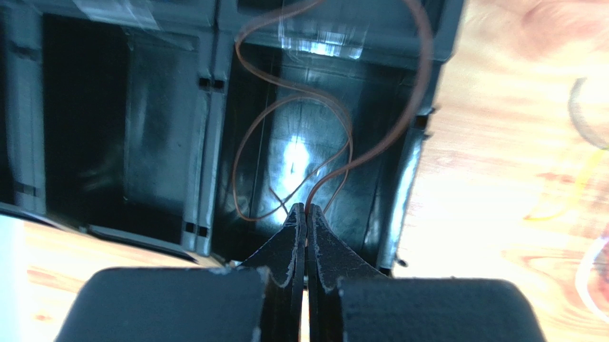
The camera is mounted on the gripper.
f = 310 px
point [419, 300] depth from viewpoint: 3.1cm
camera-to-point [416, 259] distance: 25.6cm
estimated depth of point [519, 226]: 23.8cm
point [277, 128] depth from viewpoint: 25.1cm
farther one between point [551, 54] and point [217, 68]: point [551, 54]
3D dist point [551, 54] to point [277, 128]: 20.3cm
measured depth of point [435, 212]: 24.6cm
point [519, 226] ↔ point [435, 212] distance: 6.4cm
